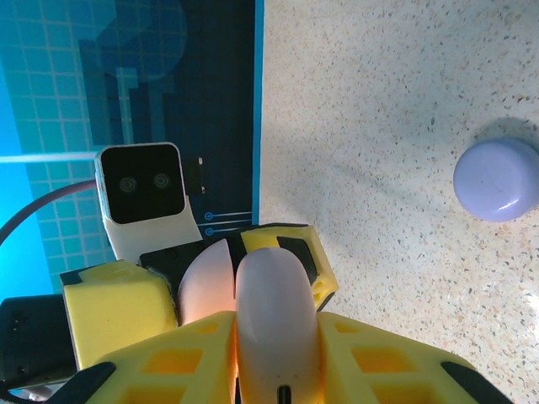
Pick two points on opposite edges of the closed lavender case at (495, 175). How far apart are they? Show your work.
Actual size ≈ 4.8 cm
Edges: (495, 138), (495, 221)
Size in the image = 221 − 138 = 83 px
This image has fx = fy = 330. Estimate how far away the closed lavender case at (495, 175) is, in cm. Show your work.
Depth = focal length × actual size / size in the image = 330 × 4.8 / 83 = 19.1 cm
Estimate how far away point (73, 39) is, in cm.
53.5
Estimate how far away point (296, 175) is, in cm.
47.9
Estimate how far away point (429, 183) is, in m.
0.254
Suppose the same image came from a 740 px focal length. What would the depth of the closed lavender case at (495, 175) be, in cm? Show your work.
Depth = focal length × actual size / size in the image = 740 × 4.8 / 83 = 42.8 cm
